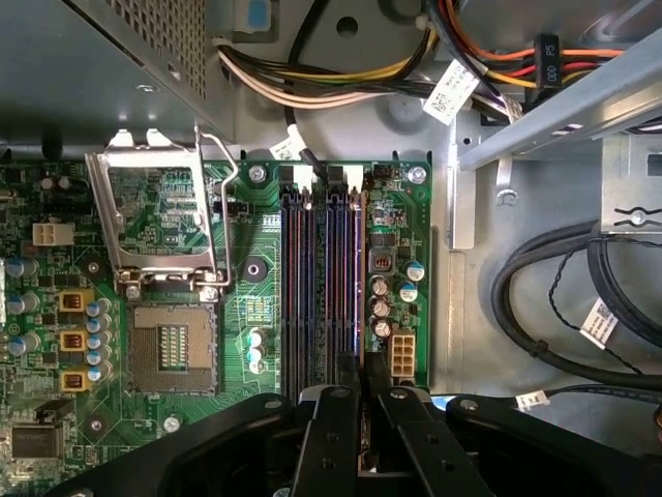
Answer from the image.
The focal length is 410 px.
1. Estimate, in the real 3D scene, the distance from the empty processor socket located at [171, 347] to the spot at pixel [240, 212]. In millimetres, please. No need to be exact.
roughly 70 mm
2. Please tell me the depth of the empty processor socket located at [171, 347] as seen from the camera. In millimetres, please. No need to be exact.
roughly 187 mm
3. For this image, determine the depth of the spot at pixel [44, 203]. In millimetres, please. No need to be exact.
roughly 185 mm
4. Quick one: depth of the spot at pixel [341, 473] in millimetres? No need to be exact.
roughly 75 mm
5. For this image, determine the depth of the spot at pixel [500, 371]. In millimetres, please. No need to be exact.
roughly 201 mm
6. Could you estimate how far the spot at pixel [240, 212] is from the camera in millimetres? No need to be exact.
roughly 181 mm
7. i need the depth for the spot at pixel [129, 206]
In millimetres, please. No need to be exact.
roughly 183 mm
8. Going by depth from the camera, is the spot at pixel [370, 380] the nearer one relative to the spot at pixel [303, 270]? Write 1 for yes and 0 for no.
1
